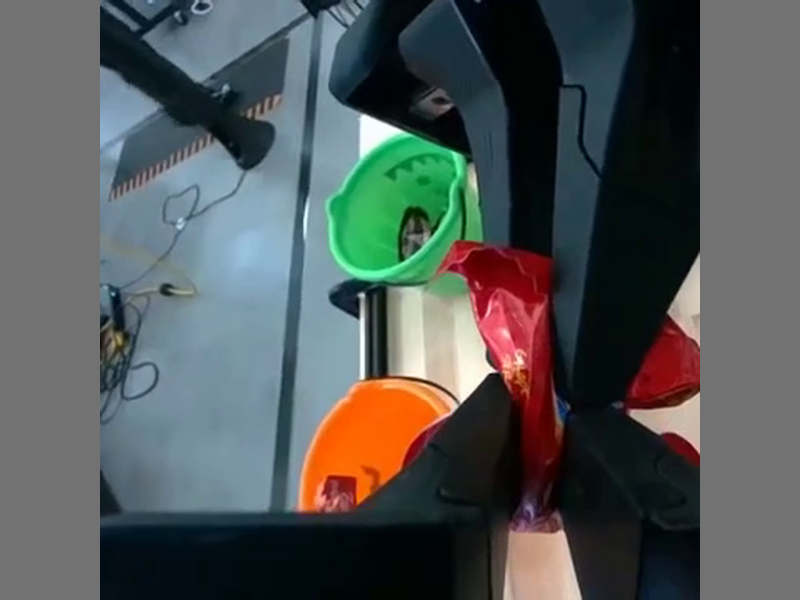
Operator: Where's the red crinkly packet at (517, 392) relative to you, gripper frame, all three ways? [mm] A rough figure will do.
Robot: 4mm left; 9mm up; 14mm back
